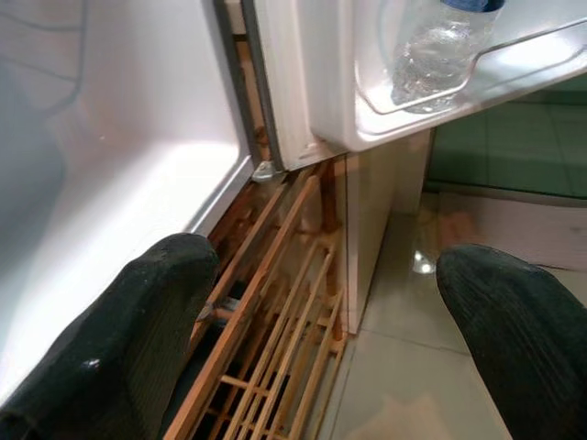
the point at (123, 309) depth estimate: 6.3 cm
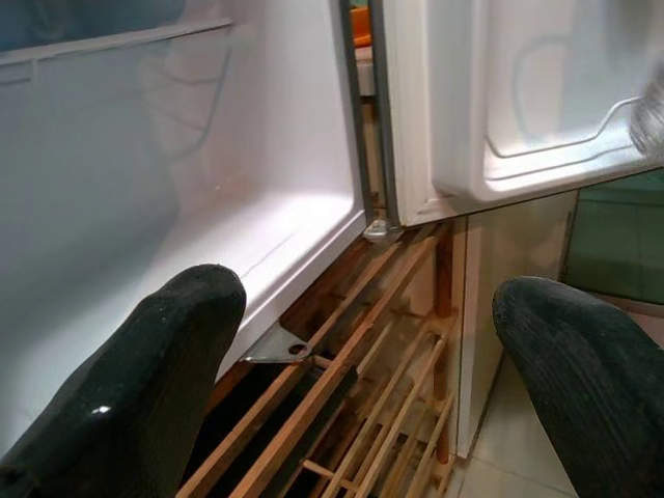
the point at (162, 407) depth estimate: 6.4 cm
